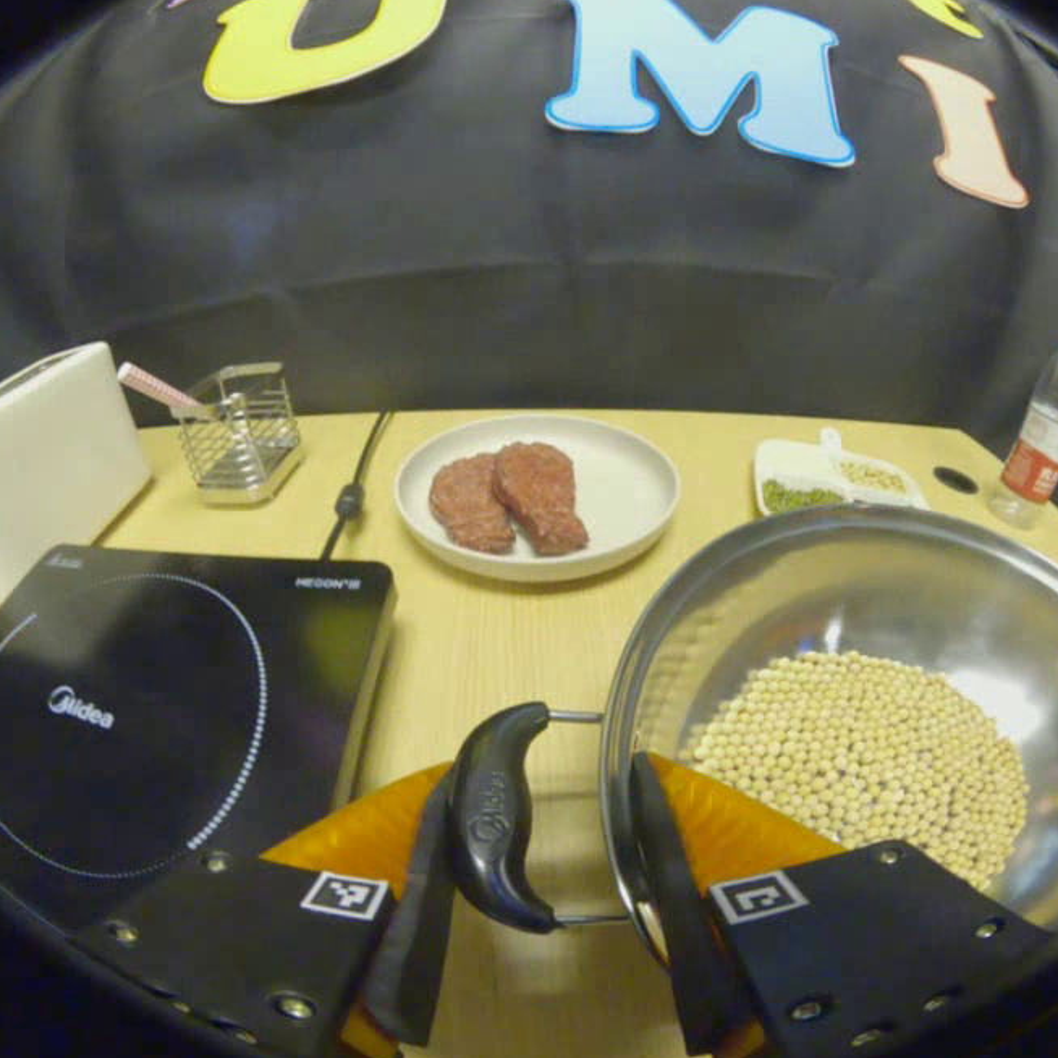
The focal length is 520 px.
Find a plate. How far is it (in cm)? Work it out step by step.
Position in the image: (625, 468)
Endpoints: (397, 498), (677, 498)
Apparent size = 677 - 397 = 280 px
True size: about 21.5 cm
Depth = focal length * true size / apparent size = 520 * 21.5 / 280 = 39.9 cm
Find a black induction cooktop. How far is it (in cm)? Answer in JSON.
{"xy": [193, 670], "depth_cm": 18.7}
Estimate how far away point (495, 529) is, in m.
0.358
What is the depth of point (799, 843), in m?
0.075
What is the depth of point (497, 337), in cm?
53.7
